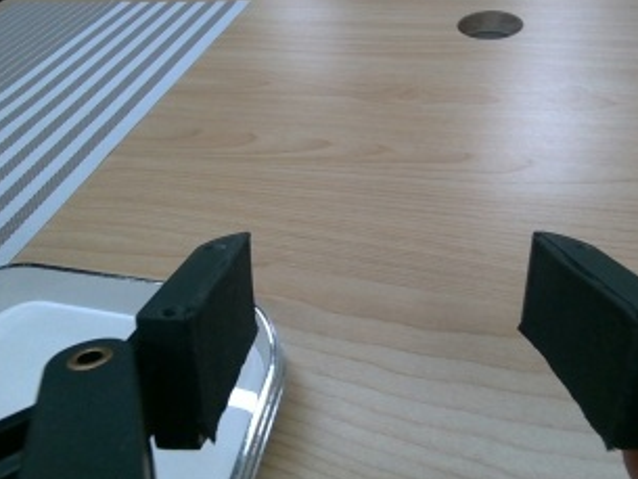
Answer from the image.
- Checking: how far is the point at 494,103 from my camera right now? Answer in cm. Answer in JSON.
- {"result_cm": 27.7}
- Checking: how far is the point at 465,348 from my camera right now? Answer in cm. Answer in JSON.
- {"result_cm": 17.7}
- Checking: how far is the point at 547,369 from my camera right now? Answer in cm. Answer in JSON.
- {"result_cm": 16.6}
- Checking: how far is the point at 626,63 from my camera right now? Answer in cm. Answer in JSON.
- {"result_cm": 28.3}
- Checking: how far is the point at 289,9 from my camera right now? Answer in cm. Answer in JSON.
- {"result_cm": 41.5}
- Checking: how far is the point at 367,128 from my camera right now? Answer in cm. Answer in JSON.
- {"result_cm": 28.1}
